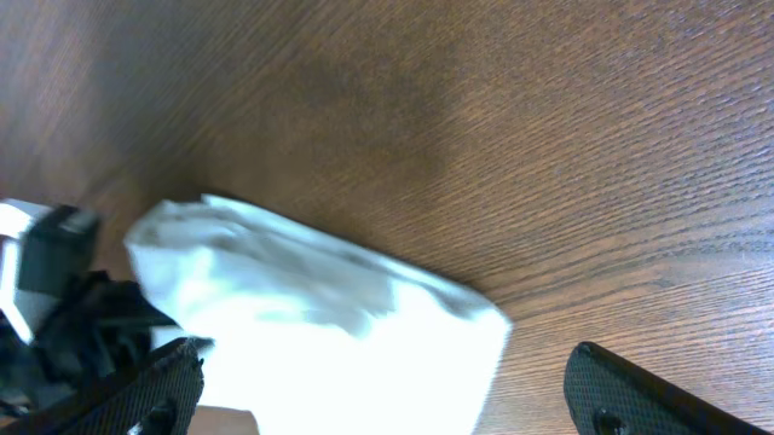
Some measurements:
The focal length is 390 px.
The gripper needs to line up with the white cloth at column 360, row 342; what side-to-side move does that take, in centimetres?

1.3 centimetres to the left.

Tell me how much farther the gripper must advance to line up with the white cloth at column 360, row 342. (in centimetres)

10.0 centimetres.

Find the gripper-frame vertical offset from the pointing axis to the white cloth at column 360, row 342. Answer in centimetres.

8.6 centimetres down.

